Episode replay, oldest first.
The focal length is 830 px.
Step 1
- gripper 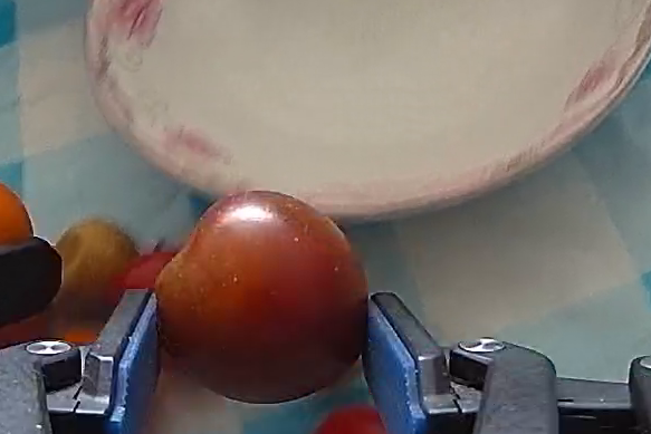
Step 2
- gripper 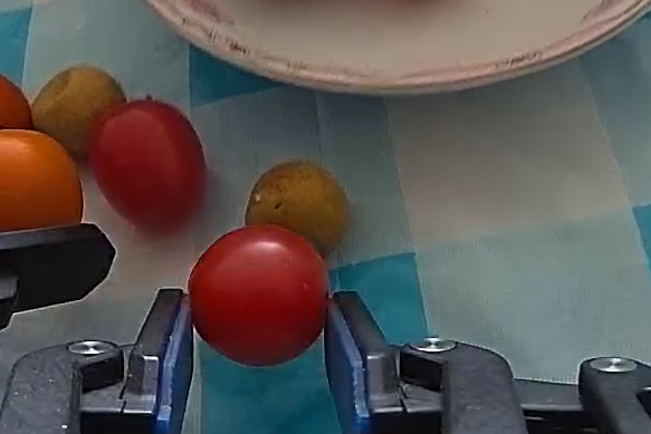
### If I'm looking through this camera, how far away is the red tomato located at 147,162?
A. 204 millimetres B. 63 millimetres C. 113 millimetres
A

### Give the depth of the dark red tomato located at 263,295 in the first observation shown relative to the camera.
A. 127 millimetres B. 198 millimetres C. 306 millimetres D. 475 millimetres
A

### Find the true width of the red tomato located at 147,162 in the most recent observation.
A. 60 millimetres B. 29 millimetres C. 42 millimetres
B

